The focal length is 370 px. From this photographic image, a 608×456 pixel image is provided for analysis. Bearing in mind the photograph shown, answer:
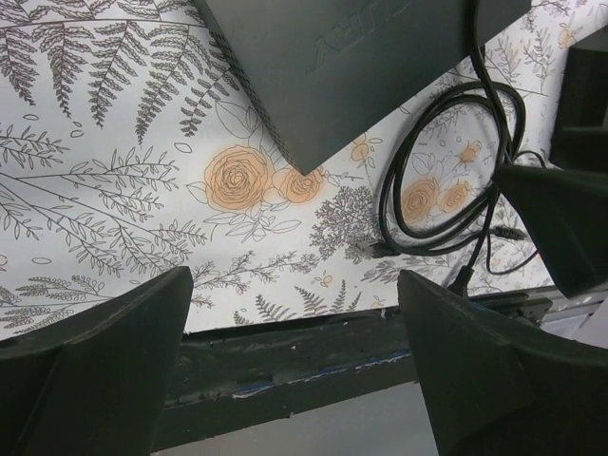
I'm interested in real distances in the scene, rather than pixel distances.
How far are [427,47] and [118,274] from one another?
0.202 m

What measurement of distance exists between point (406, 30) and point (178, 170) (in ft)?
0.428

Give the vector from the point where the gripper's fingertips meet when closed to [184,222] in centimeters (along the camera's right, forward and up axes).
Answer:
(-6.1, 5.7, 2.3)

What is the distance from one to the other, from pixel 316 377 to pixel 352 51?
0.287 m

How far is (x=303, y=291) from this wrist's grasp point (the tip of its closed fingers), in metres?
0.134

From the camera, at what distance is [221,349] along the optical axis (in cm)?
27.8

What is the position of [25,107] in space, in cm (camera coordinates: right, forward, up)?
(-10.9, 14.8, 5.0)

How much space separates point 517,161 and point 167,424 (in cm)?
36.1

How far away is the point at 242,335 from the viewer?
0.922 ft

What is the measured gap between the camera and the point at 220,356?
28.2cm

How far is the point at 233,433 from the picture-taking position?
344 millimetres

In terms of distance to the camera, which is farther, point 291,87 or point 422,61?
point 422,61

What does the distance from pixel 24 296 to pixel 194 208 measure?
0.316 feet

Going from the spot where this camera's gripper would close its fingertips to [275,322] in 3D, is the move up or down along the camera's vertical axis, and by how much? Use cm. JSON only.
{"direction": "down", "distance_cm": 5.2}

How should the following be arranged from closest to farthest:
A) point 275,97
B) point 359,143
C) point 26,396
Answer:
point 26,396, point 275,97, point 359,143

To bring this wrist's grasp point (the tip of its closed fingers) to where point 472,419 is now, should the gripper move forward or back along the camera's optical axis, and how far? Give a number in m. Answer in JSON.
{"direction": "back", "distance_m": 0.064}

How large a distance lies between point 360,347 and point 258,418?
0.117 meters

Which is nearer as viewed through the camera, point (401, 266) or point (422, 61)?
point (422, 61)

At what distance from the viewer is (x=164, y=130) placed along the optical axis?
176 millimetres

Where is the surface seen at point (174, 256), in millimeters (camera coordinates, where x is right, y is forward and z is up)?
(-71, 215, -14)

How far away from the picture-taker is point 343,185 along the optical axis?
0.799 feet

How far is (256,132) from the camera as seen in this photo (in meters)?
0.197

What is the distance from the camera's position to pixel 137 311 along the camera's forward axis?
0.328ft

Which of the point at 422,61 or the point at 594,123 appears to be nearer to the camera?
the point at 422,61

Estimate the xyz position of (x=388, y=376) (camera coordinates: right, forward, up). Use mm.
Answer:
(104, 420, -164)

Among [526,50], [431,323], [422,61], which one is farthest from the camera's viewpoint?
[526,50]

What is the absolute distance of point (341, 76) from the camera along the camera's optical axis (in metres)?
0.173
